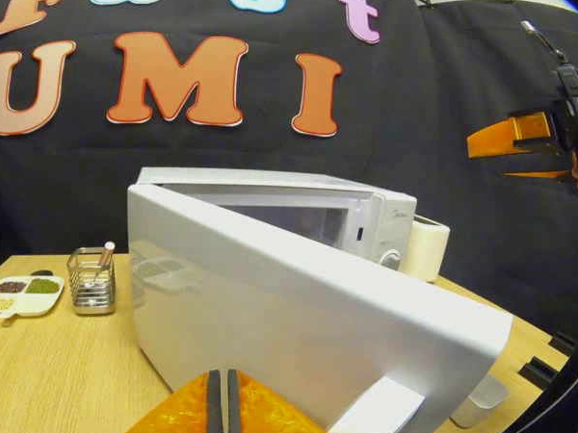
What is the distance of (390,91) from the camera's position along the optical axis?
3.221 feet

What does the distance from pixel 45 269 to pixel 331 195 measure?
63.2cm

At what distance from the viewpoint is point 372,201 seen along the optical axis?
433 mm

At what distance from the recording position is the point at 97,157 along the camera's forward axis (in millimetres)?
667

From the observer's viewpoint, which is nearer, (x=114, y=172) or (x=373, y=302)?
(x=373, y=302)

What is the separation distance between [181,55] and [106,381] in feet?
2.754

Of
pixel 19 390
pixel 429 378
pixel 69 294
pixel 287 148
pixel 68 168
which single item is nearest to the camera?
pixel 429 378

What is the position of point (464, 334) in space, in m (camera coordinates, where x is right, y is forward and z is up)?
(0.062, 0.086, -0.042)

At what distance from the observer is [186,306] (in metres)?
0.204

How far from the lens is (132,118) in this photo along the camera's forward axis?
67.8 cm

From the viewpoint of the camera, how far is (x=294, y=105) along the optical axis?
840mm

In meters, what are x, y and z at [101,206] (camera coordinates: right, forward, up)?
(-0.489, 0.705, 0.041)

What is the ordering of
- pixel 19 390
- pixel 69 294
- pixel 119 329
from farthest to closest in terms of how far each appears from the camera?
pixel 69 294 > pixel 119 329 > pixel 19 390

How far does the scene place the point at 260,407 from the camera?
0.101 meters

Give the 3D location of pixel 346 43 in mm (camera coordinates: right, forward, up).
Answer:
(226, 873, 650)

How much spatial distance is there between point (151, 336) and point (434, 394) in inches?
10.93

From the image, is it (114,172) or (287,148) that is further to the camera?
(287,148)

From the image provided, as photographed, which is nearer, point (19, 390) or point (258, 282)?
point (258, 282)

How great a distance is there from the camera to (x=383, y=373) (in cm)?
10.1

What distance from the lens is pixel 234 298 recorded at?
161mm

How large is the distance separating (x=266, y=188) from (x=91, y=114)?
61.0 cm

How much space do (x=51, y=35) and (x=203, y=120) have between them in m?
0.548

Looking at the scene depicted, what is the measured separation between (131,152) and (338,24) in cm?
82.1
